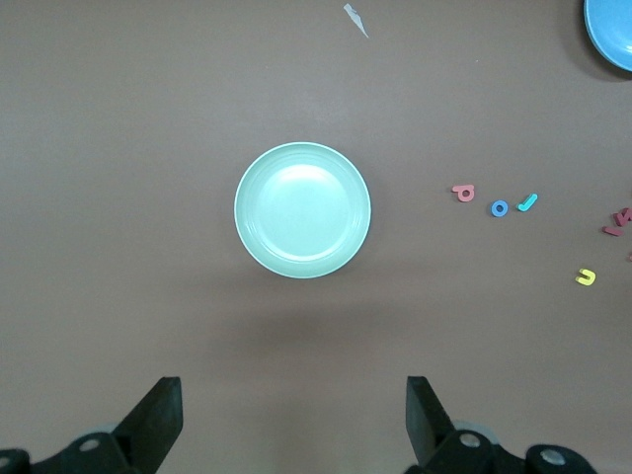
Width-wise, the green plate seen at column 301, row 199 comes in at 19.5 centimeters.
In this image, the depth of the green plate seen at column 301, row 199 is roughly 57.2 centimeters.
